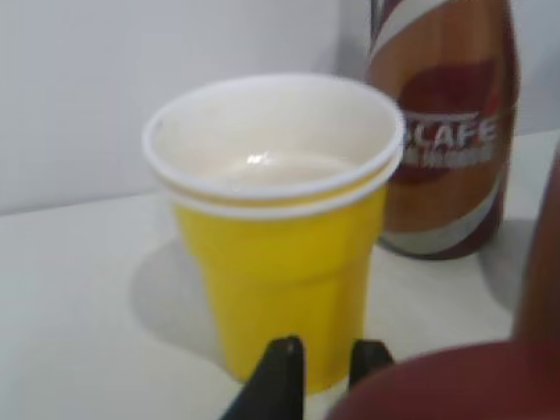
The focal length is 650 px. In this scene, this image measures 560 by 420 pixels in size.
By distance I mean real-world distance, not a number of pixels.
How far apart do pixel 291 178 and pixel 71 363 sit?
3.82 inches

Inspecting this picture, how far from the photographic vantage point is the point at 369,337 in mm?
222

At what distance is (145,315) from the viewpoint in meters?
0.240

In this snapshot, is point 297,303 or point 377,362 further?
point 297,303

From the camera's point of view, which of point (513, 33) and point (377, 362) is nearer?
point (377, 362)

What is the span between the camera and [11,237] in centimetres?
29.0

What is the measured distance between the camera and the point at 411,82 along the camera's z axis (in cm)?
22.2

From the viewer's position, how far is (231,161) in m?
0.211

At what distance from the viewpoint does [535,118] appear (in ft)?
1.122

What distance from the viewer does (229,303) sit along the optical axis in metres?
0.186

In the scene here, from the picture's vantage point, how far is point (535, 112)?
340mm

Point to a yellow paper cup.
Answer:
(278, 221)

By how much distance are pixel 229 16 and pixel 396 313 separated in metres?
0.145

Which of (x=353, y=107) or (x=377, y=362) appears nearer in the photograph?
(x=377, y=362)

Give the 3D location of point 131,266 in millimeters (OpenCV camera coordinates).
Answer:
(-60, 23, 266)

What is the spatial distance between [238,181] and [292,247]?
0.171 ft

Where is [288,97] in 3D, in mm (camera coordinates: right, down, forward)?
(3, -36, 209)

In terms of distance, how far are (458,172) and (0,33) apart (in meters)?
0.187
